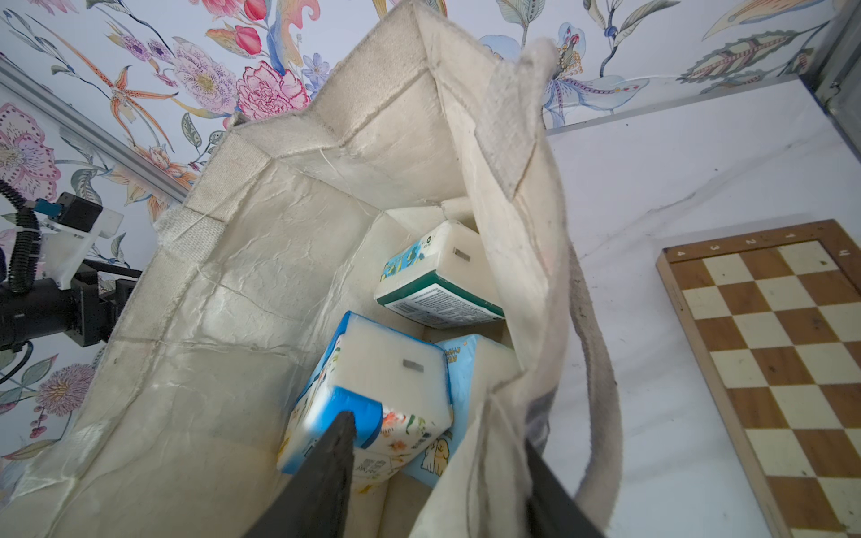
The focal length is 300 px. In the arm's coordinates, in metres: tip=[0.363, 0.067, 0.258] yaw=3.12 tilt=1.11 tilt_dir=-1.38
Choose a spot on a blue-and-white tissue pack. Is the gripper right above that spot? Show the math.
Blue-and-white tissue pack: at (381, 374)
Where the gripper would land: (521, 463)
Offset right in the image ~ -0.065 m
Offset up in the image ~ 0.042 m
Image right, in the arm's axes = (cos(yaw), sin(yaw)) = (cos(3.12), sin(3.12)) = (-1.000, 0.022)
Image up, in the arm's axes = (-sin(yaw), cos(yaw)) = (-0.022, -1.000)
Move = offset right * image right + offset up * image up = -0.065 * (-1.000, 0.022) + 0.042 * (-0.022, -1.000) = (0.064, -0.043) m
Goal = tip + move = (0.363, 0.067) + (0.064, -0.043) = (0.427, 0.024) m
Length of the move = sqrt(0.064**2 + (-0.043)**2) = 0.077 m
Lined up (within 0.02 m)? 0.077 >= 0.02, so no
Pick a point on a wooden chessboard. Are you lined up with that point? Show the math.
Wooden chessboard: at (763, 292)
Where the gripper would land: (521, 463)
Offset right in the image ~ 0.217 m
Offset up in the image ~ 0.110 m
Image right, in the arm's axes = (cos(yaw), sin(yaw)) = (cos(3.12), sin(3.12)) = (-1.000, 0.022)
Image up, in the arm's axes = (-sin(yaw), cos(yaw)) = (-0.022, -1.000)
Move = offset right * image right + offset up * image up = 0.217 * (-1.000, 0.022) + 0.110 * (-0.022, -1.000) = (-0.219, -0.105) m
Goal = tip + move = (0.363, 0.067) + (-0.219, -0.105) = (0.144, -0.038) m
Length of the move = sqrt((-0.219)**2 + (-0.105)**2) = 0.243 m
Lined up (within 0.02 m)? 0.243 >= 0.02, so no
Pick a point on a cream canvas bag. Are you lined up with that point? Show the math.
Cream canvas bag: at (417, 142)
Where the gripper would land: (521, 463)
Offset right in the image ~ -0.009 m
Offset up in the image ~ 0.154 m
Image right, in the arm's axes = (cos(yaw), sin(yaw)) = (cos(3.12), sin(3.12)) = (-1.000, 0.022)
Image up, in the arm's axes = (-sin(yaw), cos(yaw)) = (-0.022, -1.000)
Move = offset right * image right + offset up * image up = -0.009 * (-1.000, 0.022) + 0.154 * (-0.022, -1.000) = (0.006, -0.154) m
Goal = tip + move = (0.363, 0.067) + (0.006, -0.154) = (0.369, -0.087) m
Length of the move = sqrt(0.006**2 + (-0.154)**2) = 0.154 m
Lined up (within 0.02 m)? 0.154 >= 0.02, so no
